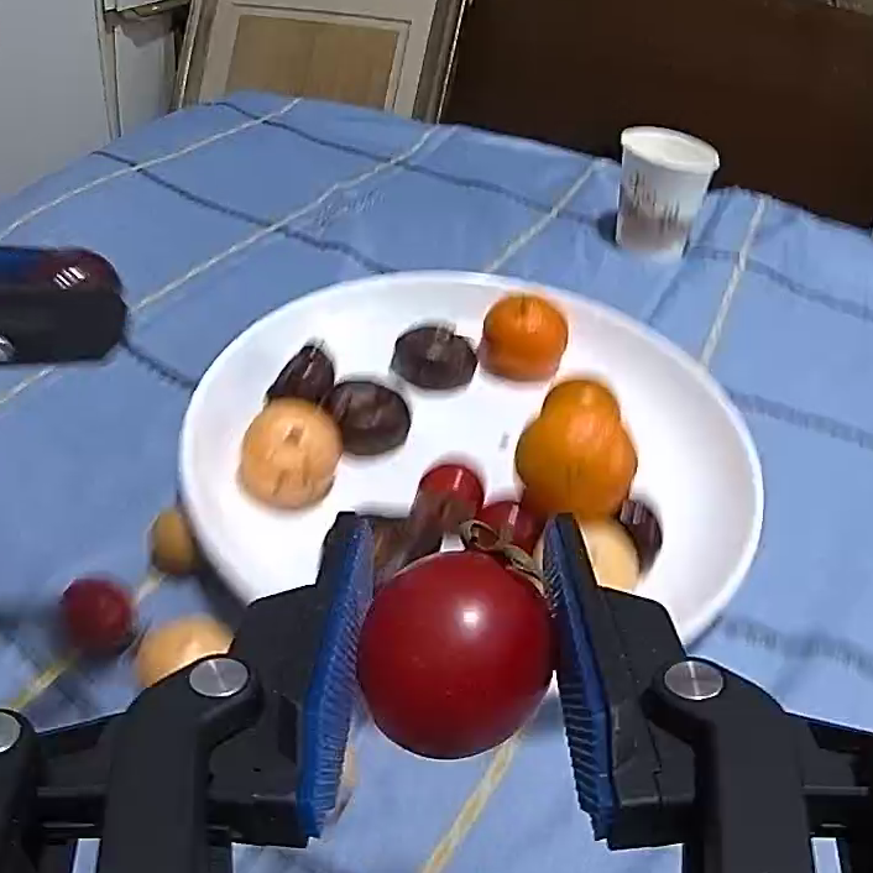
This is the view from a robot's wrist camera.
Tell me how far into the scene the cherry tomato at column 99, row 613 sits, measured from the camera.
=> 9.8 inches from the camera.
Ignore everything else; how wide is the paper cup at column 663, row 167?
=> Probably around 2.4 inches.
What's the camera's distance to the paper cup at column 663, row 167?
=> Its depth is about 19.8 inches.
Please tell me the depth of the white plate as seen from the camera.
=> 13.7 inches.
